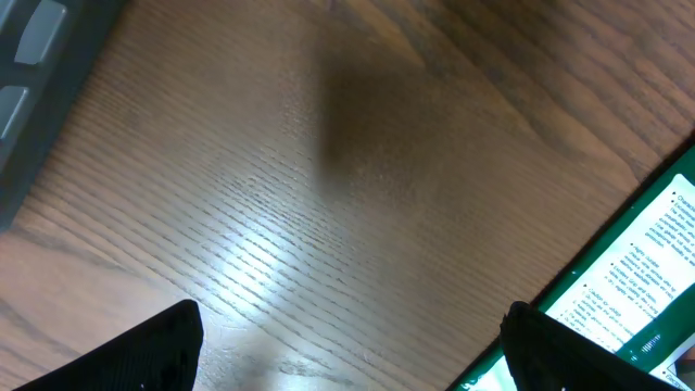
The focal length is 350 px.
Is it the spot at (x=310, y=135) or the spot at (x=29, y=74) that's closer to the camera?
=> The spot at (x=29, y=74).
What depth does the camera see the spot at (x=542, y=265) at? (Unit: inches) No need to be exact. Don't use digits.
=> Eight inches.
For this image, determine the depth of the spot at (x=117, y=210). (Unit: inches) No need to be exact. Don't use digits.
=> Eight inches.
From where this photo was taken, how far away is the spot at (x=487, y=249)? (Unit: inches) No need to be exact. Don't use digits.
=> Eight inches.
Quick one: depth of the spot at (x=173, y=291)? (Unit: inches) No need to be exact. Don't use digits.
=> Eight inches.
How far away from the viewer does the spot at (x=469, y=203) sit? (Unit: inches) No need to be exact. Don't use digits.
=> Eight inches.
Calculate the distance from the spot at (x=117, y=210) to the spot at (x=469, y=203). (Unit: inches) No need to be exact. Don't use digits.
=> Eight inches.
